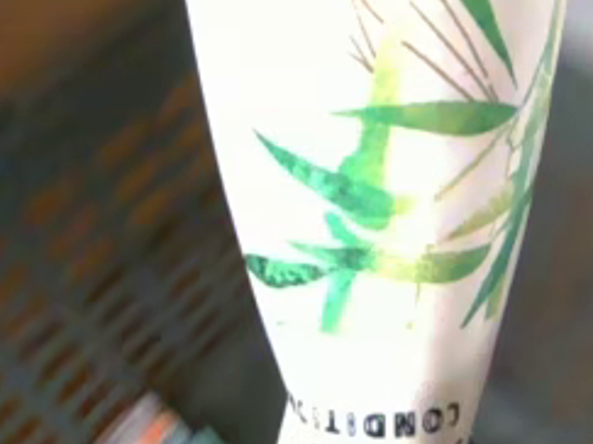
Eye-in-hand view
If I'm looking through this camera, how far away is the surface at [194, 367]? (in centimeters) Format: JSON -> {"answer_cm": 46.5}
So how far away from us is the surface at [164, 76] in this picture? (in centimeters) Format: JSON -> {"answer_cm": 33.0}
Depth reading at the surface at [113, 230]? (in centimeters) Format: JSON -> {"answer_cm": 35.6}
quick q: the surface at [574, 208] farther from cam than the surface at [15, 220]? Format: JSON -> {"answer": true}
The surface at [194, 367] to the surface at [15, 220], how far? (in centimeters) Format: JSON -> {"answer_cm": 17.9}
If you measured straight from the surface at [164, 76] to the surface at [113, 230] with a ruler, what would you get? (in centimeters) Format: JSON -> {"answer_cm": 7.3}
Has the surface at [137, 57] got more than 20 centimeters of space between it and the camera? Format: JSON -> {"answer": true}
